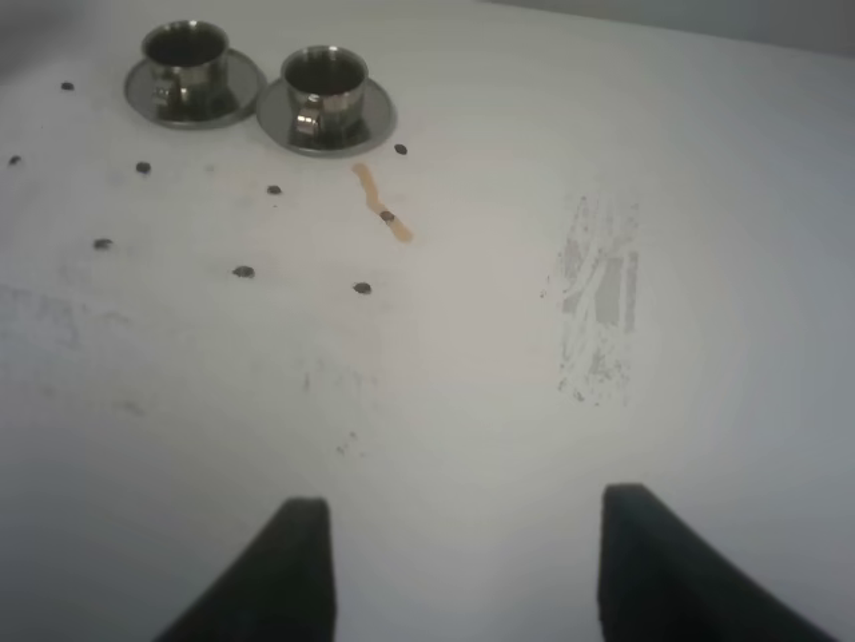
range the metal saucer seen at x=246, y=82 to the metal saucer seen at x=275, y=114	4.2 centimetres.
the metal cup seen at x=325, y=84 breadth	5.0 centimetres.
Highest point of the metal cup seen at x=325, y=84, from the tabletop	3.9 centimetres.
